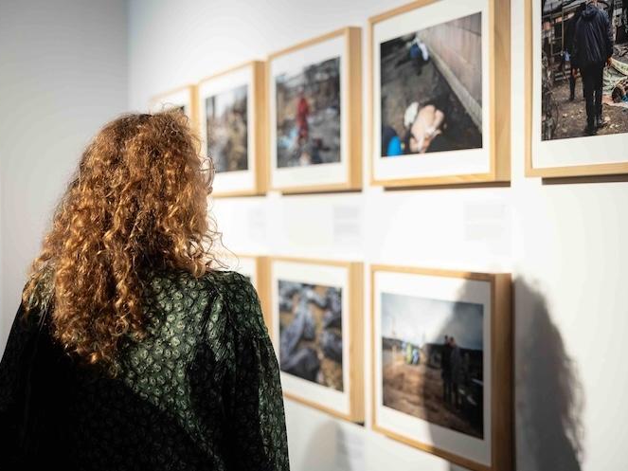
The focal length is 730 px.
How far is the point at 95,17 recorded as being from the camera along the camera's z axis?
5.62 m

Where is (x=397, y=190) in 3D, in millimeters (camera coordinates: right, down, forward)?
(324, -177, 2840)

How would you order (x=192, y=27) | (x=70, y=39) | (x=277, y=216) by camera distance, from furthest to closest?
1. (x=70, y=39)
2. (x=192, y=27)
3. (x=277, y=216)

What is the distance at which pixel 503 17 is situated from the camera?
232cm

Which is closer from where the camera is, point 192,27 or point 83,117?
point 192,27

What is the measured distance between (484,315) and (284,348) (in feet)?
4.73

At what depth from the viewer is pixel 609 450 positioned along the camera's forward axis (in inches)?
80.2

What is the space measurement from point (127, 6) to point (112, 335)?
437cm

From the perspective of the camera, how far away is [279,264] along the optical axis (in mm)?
3600

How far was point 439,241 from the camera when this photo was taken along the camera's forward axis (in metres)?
2.63

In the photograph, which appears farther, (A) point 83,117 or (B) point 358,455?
(A) point 83,117

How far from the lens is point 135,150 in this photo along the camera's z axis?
206 cm

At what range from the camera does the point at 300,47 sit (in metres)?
3.37

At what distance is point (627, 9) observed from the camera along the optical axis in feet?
6.27

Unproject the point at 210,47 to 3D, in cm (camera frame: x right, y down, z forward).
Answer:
(-62, -113, 440)

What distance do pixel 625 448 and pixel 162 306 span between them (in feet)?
4.33

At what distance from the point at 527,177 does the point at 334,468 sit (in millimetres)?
1711

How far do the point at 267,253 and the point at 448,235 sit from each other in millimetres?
1414

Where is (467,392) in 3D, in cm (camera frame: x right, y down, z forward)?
(51, 53, 245)

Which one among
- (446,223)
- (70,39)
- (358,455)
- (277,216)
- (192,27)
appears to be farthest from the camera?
(70,39)

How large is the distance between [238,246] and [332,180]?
1.10 metres

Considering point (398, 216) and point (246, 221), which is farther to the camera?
point (246, 221)

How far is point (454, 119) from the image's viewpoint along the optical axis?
2.50m
